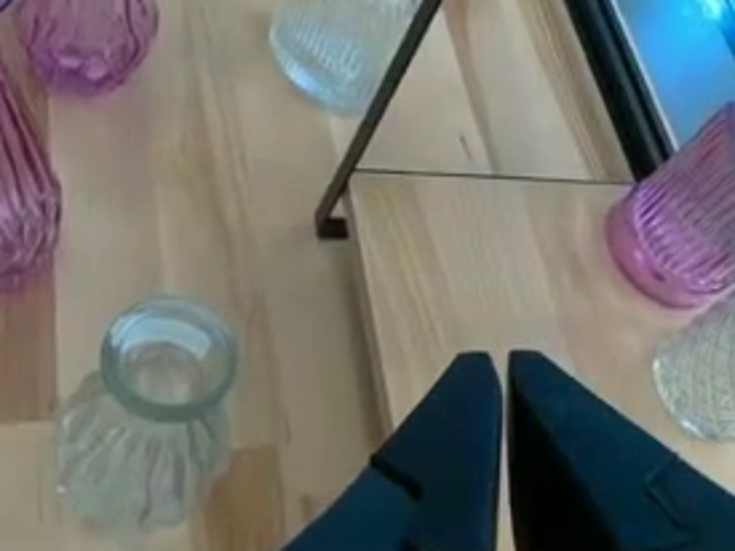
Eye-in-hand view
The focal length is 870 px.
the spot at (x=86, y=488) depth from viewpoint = 31.4 cm
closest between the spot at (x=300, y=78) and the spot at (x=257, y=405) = the spot at (x=257, y=405)
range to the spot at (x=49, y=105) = 40.0 cm
